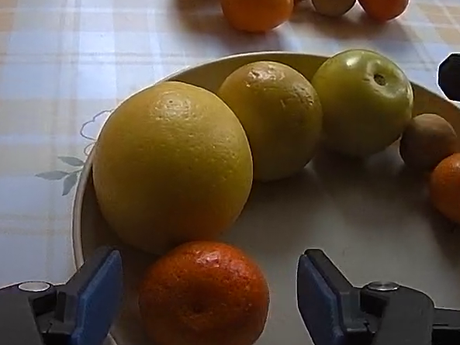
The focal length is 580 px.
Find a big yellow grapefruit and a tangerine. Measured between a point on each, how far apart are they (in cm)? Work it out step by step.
Big yellow grapefruit: at (173, 166), depth ≈ 17.6 cm
Tangerine: at (204, 301), depth ≈ 16.0 cm
Gap in the image plane ≈ 3.9 cm
Depth gap = 17.6 - 16.0 = 1.6 cm
Total distance = √(gap in the image plane² + depth gap²) = √(3.9² + 1.6²) = 4.2 cm
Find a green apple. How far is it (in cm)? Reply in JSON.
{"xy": [363, 104], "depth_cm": 23.4}
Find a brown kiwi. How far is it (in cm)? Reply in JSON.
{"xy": [427, 143], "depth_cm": 24.2}
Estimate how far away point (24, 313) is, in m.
0.092
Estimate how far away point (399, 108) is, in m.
0.237
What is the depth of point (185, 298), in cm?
16.1
